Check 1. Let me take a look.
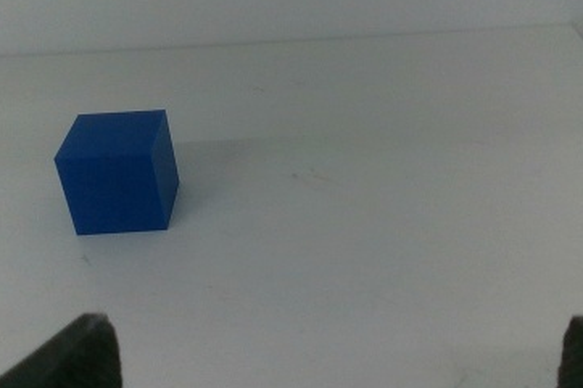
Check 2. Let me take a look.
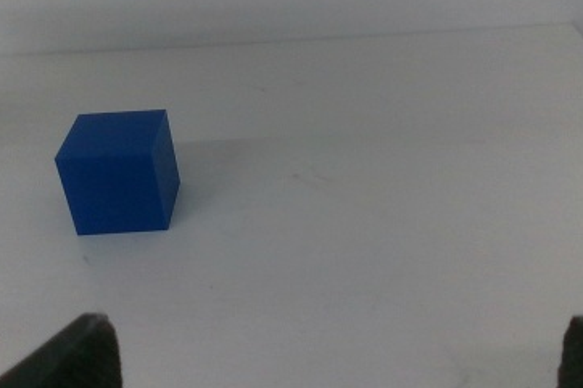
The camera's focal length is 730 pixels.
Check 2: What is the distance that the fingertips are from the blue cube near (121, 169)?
~0.285 meters
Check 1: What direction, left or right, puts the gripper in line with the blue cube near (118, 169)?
left
